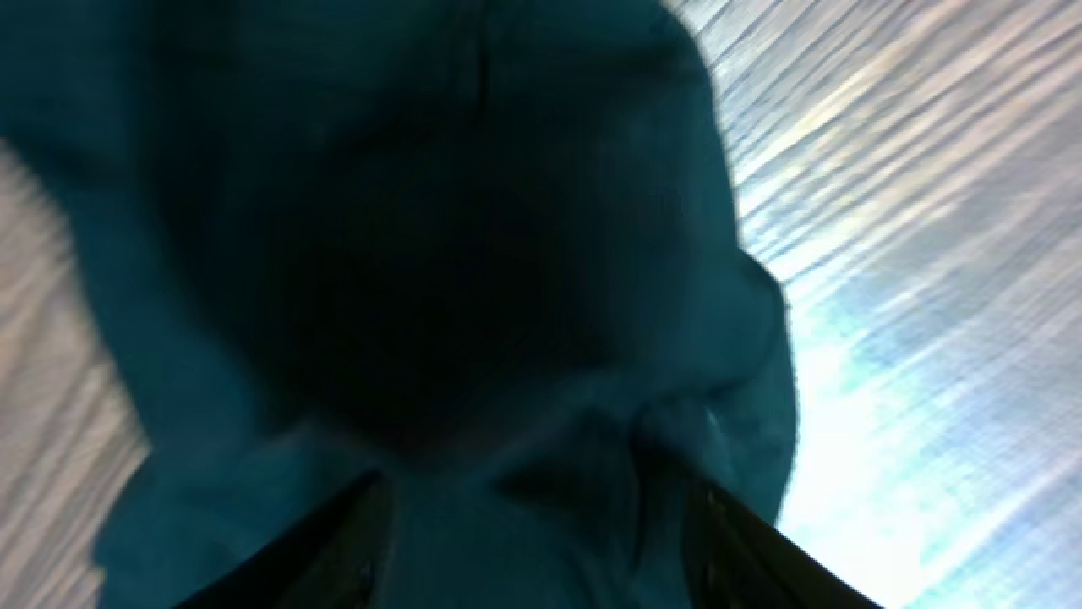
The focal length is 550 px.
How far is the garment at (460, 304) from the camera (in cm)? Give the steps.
Real size ≈ 22.4 cm
Edges: (90, 304), (783, 304)
Size in the image = 783 − 90 = 693 px
Depth = focal length × real size / size in the image = 550 × 22.4 / 693 = 17.8 cm
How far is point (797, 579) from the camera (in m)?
0.060
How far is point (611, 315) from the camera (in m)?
0.173
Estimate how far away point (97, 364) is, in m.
0.183
